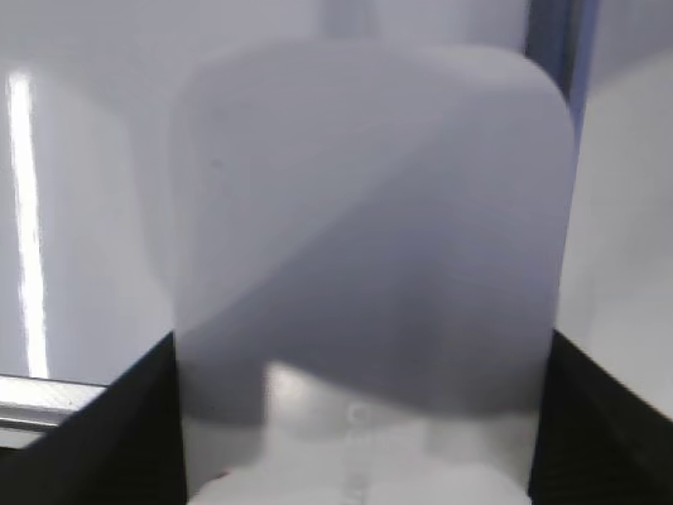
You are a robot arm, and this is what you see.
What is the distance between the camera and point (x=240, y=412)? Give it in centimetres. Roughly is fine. About 10 cm from the camera.
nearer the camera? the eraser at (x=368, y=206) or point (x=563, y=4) The eraser at (x=368, y=206) is nearer the lens.
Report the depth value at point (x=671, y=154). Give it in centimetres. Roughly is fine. Close to 18 cm.
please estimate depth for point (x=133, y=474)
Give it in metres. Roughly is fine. I'd say 0.09 m.
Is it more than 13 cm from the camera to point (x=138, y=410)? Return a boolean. False
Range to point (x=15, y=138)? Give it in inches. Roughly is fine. Its depth is about 8 in.
